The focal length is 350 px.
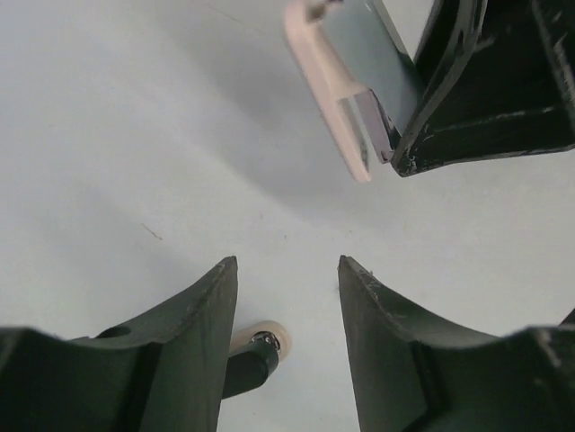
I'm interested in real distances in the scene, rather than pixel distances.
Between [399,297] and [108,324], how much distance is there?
31.0 cm

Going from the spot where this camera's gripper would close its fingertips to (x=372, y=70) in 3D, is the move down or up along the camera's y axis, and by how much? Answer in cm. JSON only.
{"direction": "up", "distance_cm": 8.2}

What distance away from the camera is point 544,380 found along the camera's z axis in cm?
3.3

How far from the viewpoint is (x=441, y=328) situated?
0.251 feet

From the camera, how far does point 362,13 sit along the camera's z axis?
0.462ft

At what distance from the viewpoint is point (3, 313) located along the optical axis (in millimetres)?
338

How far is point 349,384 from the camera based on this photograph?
29.6 centimetres

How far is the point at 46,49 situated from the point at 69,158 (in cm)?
11.0

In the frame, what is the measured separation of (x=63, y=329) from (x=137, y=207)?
138 millimetres

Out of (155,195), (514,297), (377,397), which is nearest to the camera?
(377,397)

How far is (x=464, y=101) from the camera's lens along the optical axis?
141 mm

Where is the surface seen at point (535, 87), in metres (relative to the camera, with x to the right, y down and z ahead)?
(0.089, -0.048, 0.127)

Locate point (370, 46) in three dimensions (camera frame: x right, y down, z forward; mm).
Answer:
(33, -72, 146)

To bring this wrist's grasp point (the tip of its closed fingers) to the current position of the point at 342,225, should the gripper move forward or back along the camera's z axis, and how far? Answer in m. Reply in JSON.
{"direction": "forward", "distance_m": 0.149}

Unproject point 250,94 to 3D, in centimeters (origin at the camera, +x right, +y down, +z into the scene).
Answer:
(-3.6, -10.9, 30.9)

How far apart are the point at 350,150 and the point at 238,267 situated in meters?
0.17

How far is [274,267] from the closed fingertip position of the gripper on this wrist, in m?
0.16

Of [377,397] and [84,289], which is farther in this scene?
[84,289]

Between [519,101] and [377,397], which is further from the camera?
[519,101]

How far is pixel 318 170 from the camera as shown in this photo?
301 mm

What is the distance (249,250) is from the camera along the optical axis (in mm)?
308

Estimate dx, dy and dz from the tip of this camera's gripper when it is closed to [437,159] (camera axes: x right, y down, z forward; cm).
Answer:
(7.6, -4.7, 2.6)

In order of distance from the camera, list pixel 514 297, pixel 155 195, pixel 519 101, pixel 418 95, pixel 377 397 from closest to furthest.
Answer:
pixel 377 397 < pixel 519 101 < pixel 418 95 < pixel 514 297 < pixel 155 195

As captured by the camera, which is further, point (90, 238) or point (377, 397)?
point (90, 238)

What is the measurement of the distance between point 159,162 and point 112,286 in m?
0.12

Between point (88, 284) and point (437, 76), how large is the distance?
1.094 ft

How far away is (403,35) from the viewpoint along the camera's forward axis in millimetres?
292
